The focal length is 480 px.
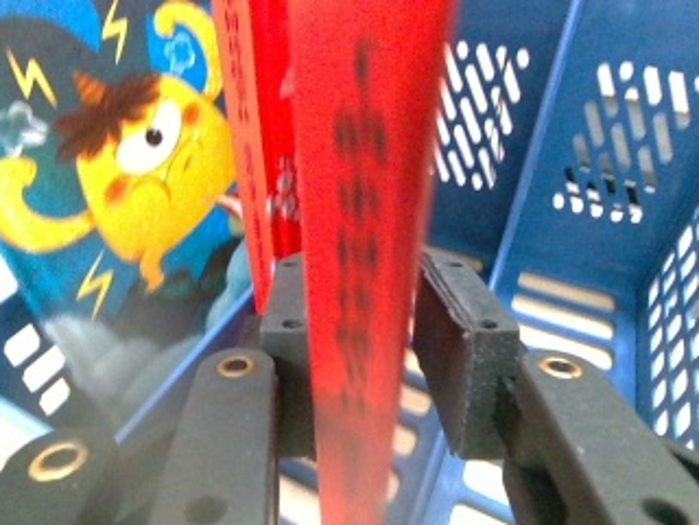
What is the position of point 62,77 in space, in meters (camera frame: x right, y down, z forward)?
(-0.100, -0.064, 0.159)

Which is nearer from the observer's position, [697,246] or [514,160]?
[697,246]

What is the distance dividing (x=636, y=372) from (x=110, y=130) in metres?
0.279

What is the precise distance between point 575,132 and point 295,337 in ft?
0.806

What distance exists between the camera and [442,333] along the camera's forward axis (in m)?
0.085

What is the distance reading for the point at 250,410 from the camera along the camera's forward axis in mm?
63

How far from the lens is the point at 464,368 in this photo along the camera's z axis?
77mm

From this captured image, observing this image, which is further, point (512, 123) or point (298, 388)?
point (512, 123)

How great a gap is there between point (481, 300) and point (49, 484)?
6.9 cm

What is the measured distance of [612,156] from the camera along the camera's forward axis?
26.8 centimetres

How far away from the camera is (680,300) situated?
23.0cm

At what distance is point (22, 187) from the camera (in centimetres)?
15.7

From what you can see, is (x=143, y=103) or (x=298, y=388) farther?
(x=143, y=103)

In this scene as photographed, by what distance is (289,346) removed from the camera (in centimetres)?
7.9

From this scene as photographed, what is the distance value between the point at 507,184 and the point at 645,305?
104 millimetres

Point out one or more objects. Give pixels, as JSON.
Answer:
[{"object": "red book", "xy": [361, 165]}]

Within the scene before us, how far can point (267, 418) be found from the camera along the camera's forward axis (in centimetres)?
6.2

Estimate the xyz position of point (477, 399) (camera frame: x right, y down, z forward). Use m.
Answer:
(0.021, 0.022, 0.078)
